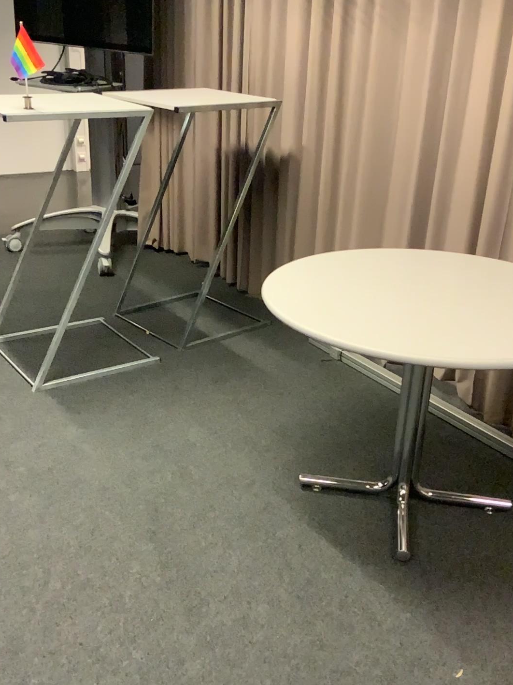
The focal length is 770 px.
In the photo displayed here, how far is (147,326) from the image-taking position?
389cm

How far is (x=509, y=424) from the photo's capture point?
9.71 ft

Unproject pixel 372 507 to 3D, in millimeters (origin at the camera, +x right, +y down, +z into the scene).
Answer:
(382, 544, 2526)

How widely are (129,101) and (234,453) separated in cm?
159

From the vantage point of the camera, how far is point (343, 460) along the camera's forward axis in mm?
2771

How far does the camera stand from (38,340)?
11.8ft

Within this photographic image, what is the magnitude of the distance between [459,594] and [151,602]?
854 mm

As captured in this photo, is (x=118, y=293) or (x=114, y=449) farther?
(x=118, y=293)

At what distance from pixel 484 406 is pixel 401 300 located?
3.46 feet

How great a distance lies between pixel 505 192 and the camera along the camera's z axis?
2.82 meters

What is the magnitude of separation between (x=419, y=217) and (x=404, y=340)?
1417 mm

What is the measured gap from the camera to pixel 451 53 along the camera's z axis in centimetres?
290

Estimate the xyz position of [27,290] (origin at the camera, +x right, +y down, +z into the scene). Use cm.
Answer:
(-128, -29, 429)

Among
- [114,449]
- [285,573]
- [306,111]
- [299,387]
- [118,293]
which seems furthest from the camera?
[118,293]

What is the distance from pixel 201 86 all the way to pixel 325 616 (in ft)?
10.9

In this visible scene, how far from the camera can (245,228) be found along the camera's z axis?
14.1 ft

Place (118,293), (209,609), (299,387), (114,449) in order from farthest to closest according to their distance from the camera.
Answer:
(118,293) > (299,387) > (114,449) > (209,609)

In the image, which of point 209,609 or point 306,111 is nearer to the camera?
point 209,609

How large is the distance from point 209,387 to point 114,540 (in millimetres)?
1089

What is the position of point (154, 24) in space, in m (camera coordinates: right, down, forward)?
(-0.57, -1.78, 4.36)

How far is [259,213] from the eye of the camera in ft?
13.7

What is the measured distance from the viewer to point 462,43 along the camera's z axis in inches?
112

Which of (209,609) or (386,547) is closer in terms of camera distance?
(209,609)
